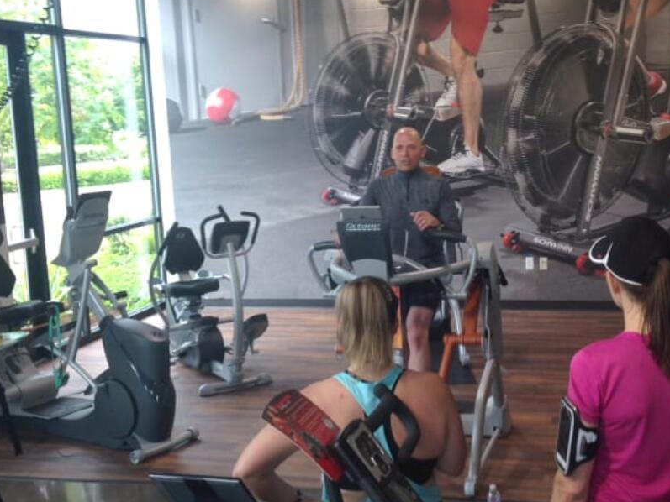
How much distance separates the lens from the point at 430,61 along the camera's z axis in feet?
24.4

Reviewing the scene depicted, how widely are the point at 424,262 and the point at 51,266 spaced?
3.06m

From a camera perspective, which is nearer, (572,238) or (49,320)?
(49,320)

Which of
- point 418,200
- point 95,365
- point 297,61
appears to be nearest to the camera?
point 418,200

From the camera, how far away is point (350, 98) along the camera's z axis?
773cm

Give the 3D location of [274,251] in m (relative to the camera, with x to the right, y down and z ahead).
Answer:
(-0.53, 0.00, 8.01)

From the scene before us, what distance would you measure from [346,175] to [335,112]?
21.5 inches

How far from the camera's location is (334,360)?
6.27m

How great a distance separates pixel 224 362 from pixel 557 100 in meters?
3.29

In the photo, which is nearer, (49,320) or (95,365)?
(49,320)

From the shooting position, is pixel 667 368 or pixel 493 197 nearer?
pixel 667 368

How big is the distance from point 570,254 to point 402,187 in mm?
2262

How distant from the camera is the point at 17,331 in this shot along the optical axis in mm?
4831

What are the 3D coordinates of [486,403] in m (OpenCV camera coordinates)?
(0.74, 0.75, 4.41)

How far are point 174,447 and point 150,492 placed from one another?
0.50m

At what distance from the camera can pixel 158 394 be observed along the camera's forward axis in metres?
4.59

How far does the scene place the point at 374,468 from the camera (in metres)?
1.36

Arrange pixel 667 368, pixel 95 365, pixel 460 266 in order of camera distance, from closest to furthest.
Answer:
1. pixel 667 368
2. pixel 460 266
3. pixel 95 365

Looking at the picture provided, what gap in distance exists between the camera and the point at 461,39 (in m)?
7.30

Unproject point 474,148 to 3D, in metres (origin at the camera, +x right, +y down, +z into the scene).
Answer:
(1.16, -0.85, 7.39)

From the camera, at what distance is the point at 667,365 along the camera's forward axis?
171 centimetres

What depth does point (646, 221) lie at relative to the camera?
72.9 inches

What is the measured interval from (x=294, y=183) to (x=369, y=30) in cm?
147
